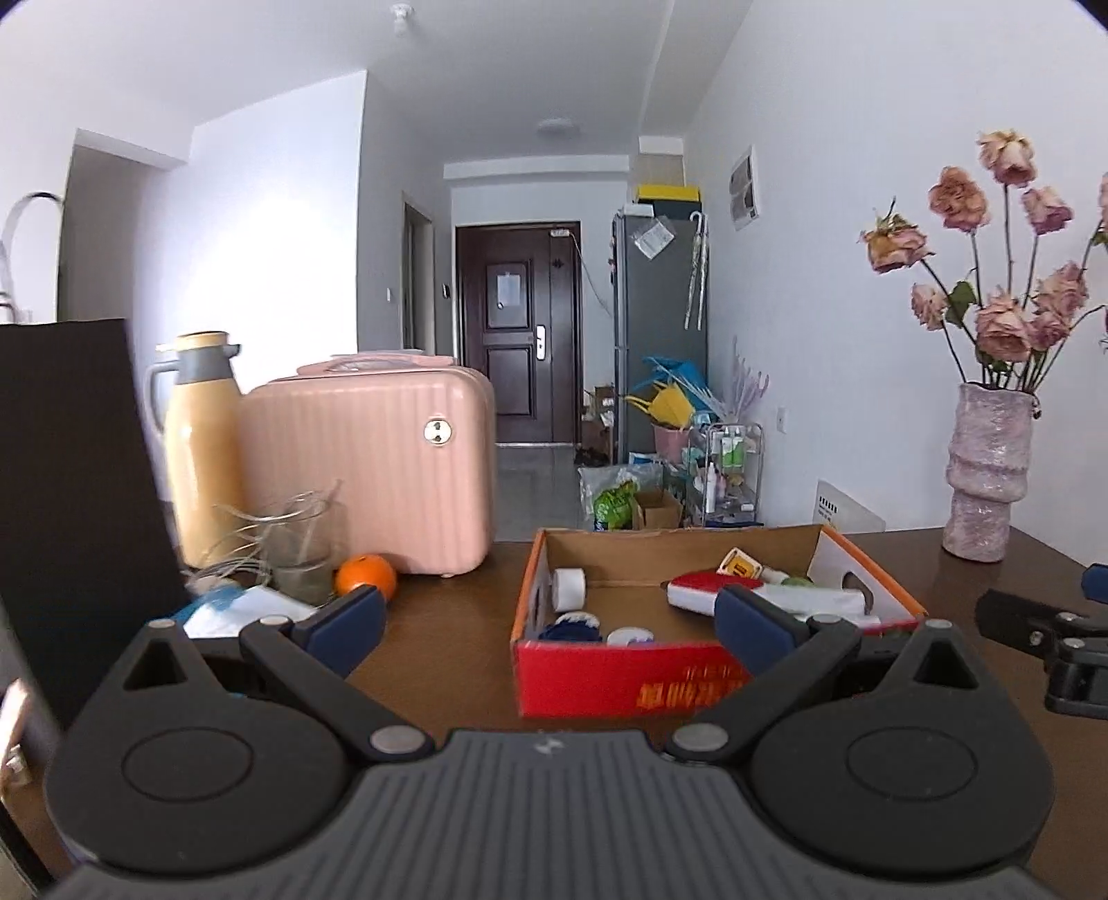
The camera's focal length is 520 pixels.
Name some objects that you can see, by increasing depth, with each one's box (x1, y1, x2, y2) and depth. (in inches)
red cardboard box: [511, 525, 926, 718]; 13.2 in
dried pink rose: [860, 216, 931, 273]; 15.4 in
white tape roll: [551, 568, 586, 613]; 19.4 in
orange fruit: [334, 555, 397, 601]; 19.9 in
pink suitcase: [240, 352, 495, 575]; 21.1 in
dried pink rose: [911, 284, 948, 331]; 21.6 in
gray refrigerator: [613, 214, 708, 463]; 117.6 in
dark brown door: [457, 224, 581, 443]; 185.2 in

